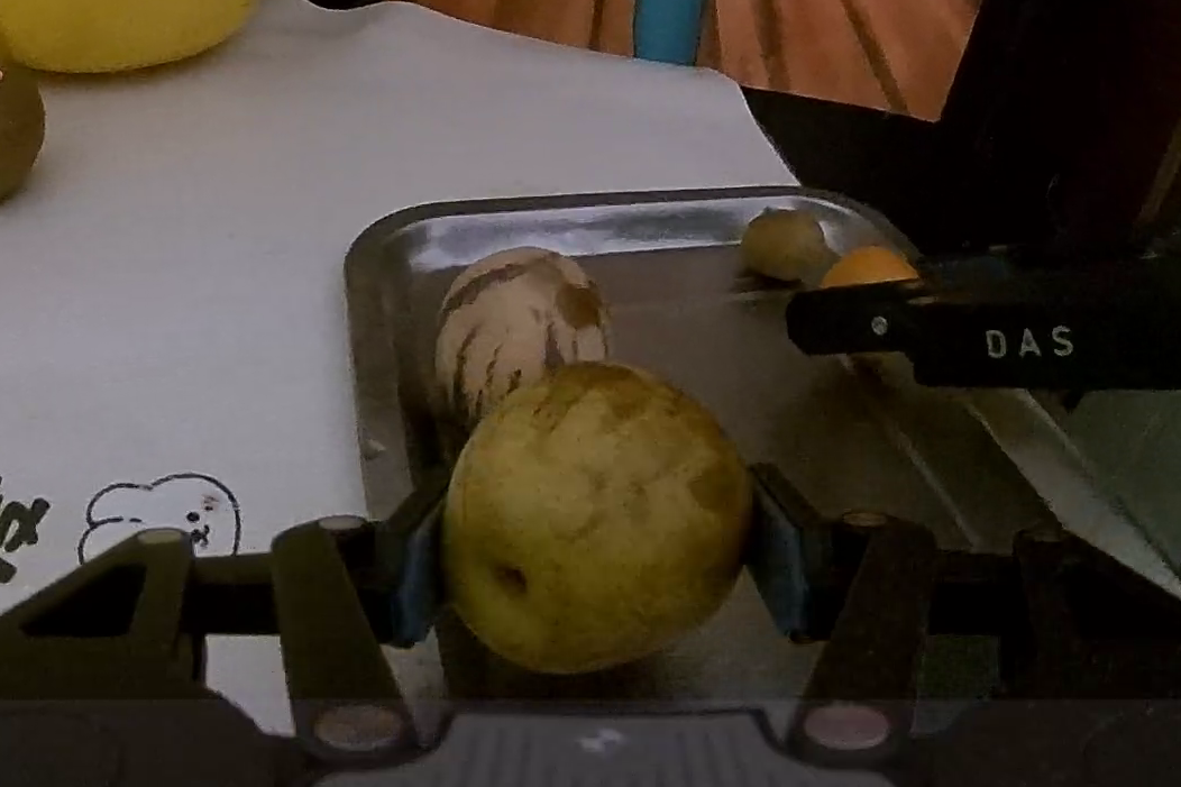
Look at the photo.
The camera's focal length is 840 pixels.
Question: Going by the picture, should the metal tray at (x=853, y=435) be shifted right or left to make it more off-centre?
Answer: Right.

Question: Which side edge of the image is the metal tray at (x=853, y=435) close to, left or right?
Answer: Right.

